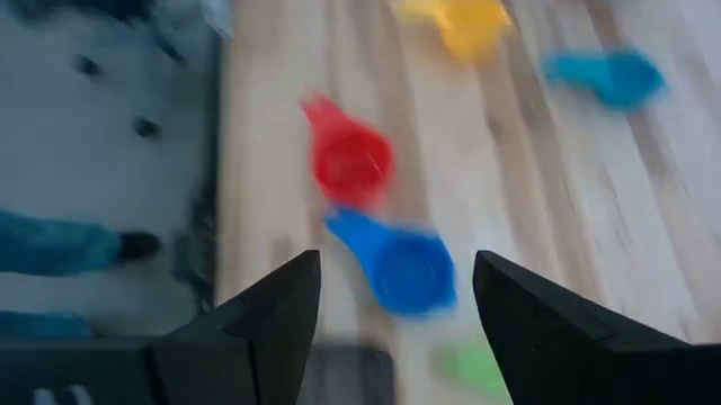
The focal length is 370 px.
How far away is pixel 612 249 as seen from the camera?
39.5 centimetres

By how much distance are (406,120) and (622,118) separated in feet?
0.891

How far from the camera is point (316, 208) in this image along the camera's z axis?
41.0 cm

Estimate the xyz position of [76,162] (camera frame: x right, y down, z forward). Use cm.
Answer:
(-98.5, -14.5, 122.5)

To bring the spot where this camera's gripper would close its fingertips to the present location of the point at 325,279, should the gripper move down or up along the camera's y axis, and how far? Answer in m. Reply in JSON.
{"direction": "down", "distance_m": 0.059}

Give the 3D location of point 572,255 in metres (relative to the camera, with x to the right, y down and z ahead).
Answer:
(0.224, 0.055, 0.393)

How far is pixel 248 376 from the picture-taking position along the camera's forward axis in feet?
0.183

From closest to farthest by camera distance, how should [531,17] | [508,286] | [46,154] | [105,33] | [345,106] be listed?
[508,286], [345,106], [531,17], [46,154], [105,33]

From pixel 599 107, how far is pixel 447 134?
7.91 inches

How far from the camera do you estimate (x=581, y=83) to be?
470 millimetres

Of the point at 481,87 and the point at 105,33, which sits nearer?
the point at 481,87

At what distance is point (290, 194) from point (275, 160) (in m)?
0.047

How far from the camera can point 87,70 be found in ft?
4.407

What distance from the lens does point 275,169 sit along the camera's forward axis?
1.398 feet

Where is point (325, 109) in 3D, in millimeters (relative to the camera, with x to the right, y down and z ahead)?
(-47, -109, 415)

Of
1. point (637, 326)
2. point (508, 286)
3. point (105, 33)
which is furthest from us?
point (105, 33)

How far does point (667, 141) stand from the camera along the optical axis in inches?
17.39

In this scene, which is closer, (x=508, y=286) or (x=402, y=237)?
(x=508, y=286)

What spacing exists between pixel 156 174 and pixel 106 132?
0.276m

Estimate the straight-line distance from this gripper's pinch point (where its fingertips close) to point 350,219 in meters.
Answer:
0.259

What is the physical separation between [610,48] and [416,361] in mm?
480

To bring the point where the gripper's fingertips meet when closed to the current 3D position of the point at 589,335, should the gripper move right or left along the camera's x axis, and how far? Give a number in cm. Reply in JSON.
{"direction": "right", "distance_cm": 2.7}

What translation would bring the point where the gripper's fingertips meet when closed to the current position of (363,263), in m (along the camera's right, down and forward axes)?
(-0.013, 0.036, 0.232)

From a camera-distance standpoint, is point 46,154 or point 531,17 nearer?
point 531,17

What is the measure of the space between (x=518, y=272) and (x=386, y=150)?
1.040 feet

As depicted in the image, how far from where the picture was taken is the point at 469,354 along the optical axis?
0.328 meters

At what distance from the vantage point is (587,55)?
44.6cm
